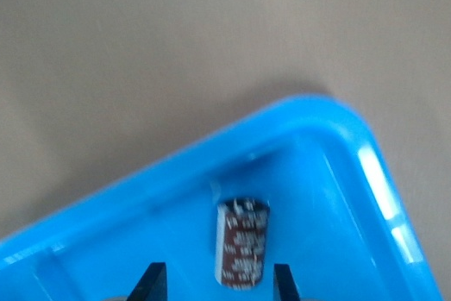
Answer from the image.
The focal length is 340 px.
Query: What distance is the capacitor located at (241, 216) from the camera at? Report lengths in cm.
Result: 18.0
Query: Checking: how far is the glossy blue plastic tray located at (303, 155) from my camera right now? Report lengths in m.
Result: 0.196
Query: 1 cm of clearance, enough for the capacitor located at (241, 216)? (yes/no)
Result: no
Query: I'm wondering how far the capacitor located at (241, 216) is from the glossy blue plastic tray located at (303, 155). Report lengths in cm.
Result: 5.1
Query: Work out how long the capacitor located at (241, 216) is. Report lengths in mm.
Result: 51
